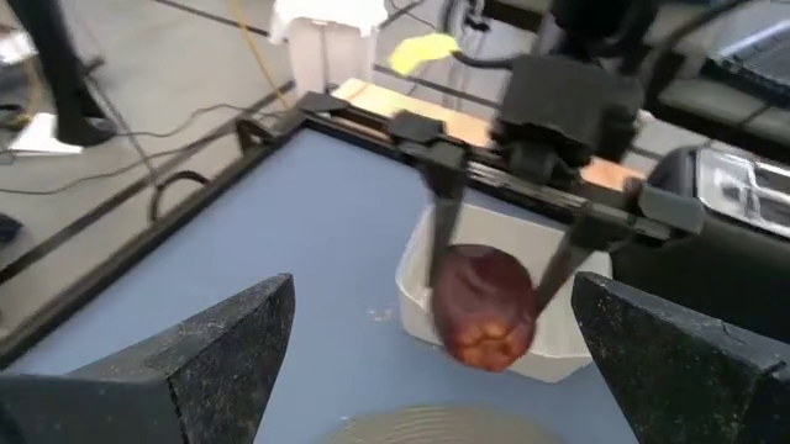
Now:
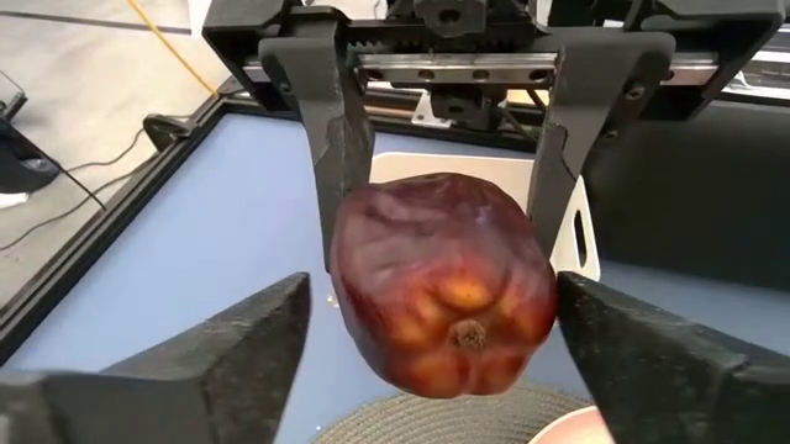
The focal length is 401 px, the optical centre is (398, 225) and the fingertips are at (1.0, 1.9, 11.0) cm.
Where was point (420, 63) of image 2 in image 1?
[505, 178]
